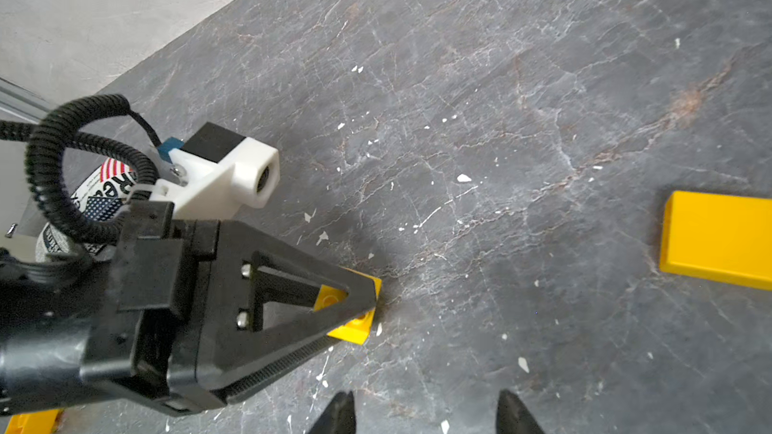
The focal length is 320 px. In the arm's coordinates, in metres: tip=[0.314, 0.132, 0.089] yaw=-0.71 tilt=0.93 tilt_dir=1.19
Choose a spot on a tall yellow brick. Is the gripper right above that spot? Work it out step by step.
Tall yellow brick: at (731, 237)
Going straight down, the gripper lands at: (493, 390)
Offset right in the picture ~ 0.106 m
Offset up in the picture ~ 0.056 m
Picture right, in the arm's axes = (cos(yaw), sin(yaw)) = (cos(-0.71), sin(-0.71)) = (0.758, -0.652)
Picture up, in the arm's axes = (-sin(yaw), cos(yaw)) = (0.652, 0.758)
Move = offset right * picture right + offset up * picture up = 0.106 * (0.758, -0.652) + 0.056 * (0.652, 0.758) = (0.117, -0.027) m
New position = tip + move = (0.314, 0.132) + (0.117, -0.027) = (0.431, 0.105) m
Length of the move = sqrt(0.117**2 + (-0.027)**2) = 0.120 m
Lined up (within 0.02 m)? 0.120 >= 0.02, so no
